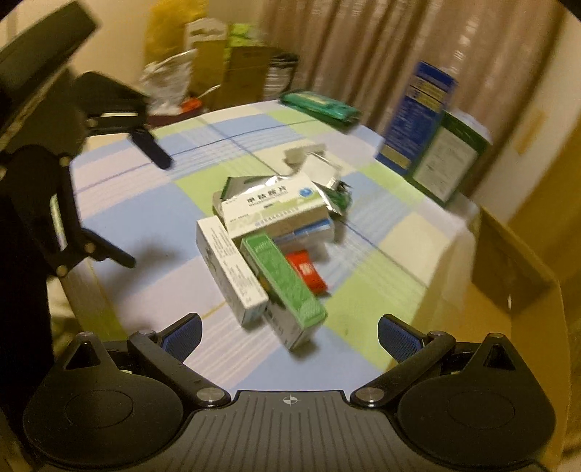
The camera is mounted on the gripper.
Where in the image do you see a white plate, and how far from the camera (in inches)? I can't tell, because I don't see any white plate.
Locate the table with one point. x=124, y=225
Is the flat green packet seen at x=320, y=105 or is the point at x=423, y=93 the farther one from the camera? My answer is the flat green packet seen at x=320, y=105.
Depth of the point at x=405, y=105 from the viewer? About 19.7 inches from the camera.
